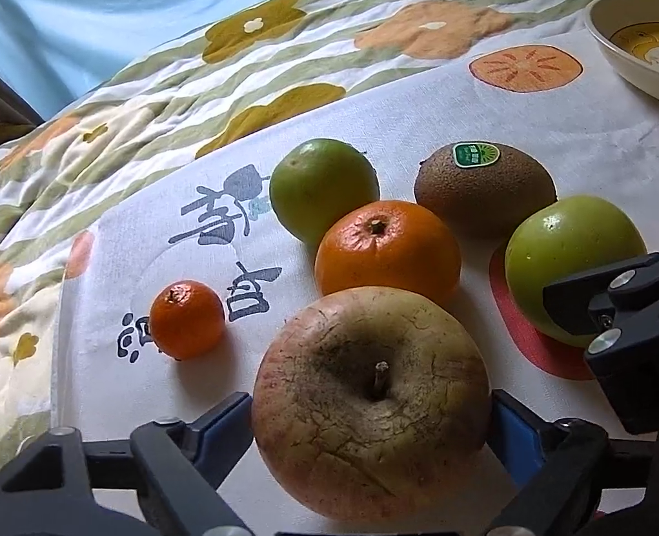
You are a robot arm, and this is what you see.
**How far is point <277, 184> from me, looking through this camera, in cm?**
I'd estimate 22.4cm.

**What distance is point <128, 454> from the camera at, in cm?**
8.9cm, roughly.

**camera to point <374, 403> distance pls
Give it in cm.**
11.6cm or so.

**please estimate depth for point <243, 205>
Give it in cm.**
That's 28.9cm.

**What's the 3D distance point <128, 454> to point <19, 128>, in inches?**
Roughly 64.0in.

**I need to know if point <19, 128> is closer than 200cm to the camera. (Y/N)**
Y

